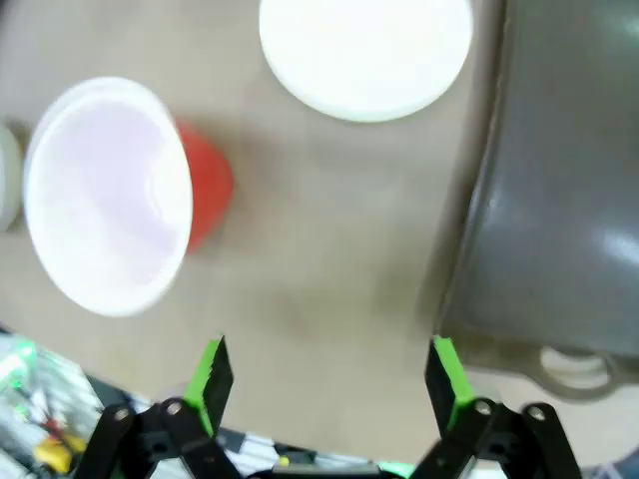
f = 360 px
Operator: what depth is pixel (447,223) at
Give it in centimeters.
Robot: 23.2
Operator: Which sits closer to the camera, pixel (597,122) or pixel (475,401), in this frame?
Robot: pixel (475,401)
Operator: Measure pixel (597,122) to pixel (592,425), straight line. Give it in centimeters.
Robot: 28.7
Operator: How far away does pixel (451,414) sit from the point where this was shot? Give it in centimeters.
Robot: 9.9
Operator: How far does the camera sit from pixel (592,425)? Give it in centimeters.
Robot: 25.9
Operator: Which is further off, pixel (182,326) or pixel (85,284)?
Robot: pixel (182,326)
